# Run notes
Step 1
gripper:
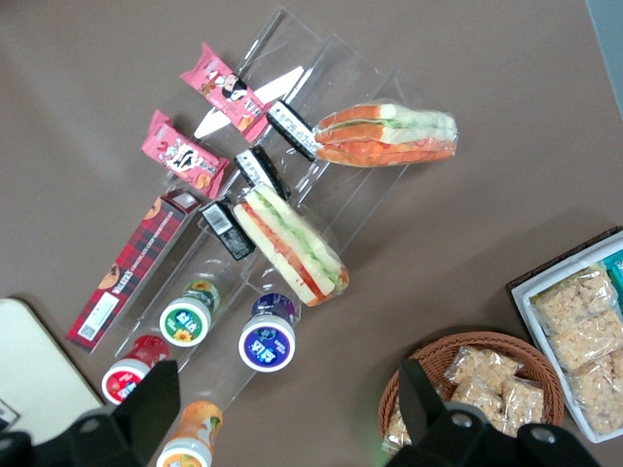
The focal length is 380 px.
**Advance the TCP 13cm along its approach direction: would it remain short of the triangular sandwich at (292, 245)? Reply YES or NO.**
YES

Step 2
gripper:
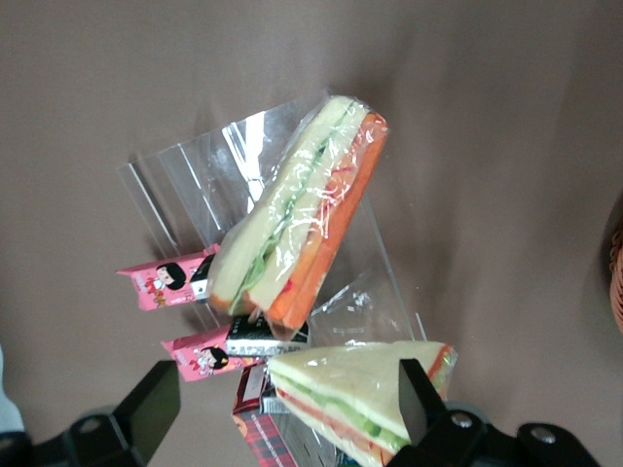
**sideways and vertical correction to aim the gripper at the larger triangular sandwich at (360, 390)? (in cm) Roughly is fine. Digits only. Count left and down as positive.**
-4, 6

